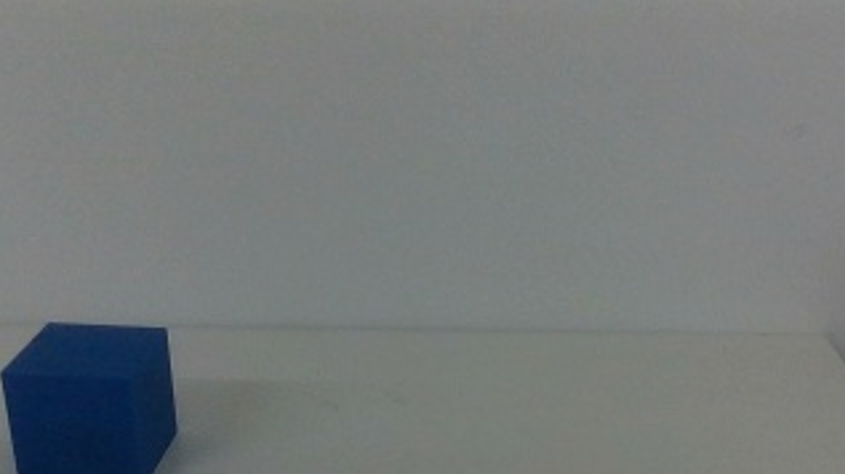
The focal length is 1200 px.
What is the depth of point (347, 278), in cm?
65.3
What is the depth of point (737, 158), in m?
0.627
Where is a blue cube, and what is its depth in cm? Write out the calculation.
Pixel: (89, 382)
Edges: (5, 401), (175, 410)
Size in the image = sqrt((175 - 5)^2 + (410 - 401)^2) = 170 px
Physical size: about 7.1 cm
Depth = focal length * physical size / size in the image = 1200 * 7.1 / 170 = 50.1 cm
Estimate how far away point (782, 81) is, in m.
0.610
